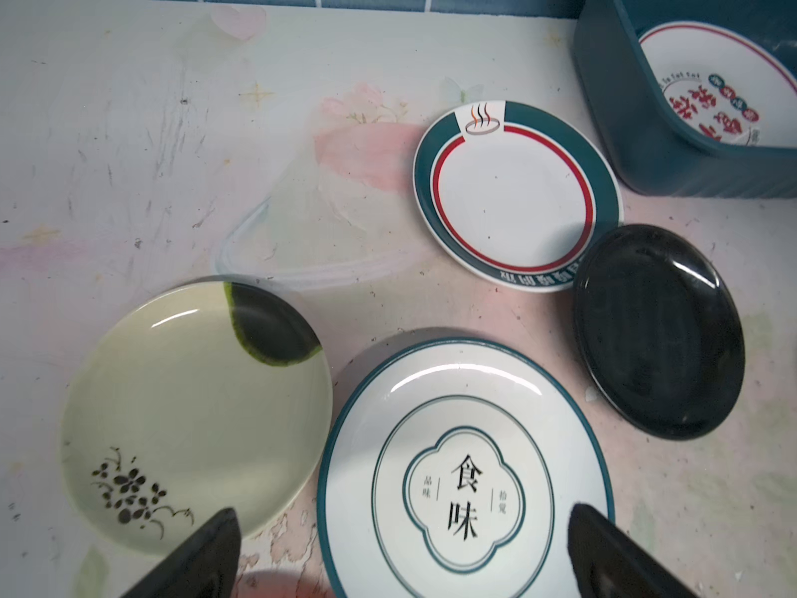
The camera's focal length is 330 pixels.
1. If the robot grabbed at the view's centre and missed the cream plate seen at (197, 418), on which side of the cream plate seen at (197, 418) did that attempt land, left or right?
right
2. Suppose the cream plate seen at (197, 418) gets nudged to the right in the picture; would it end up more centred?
yes
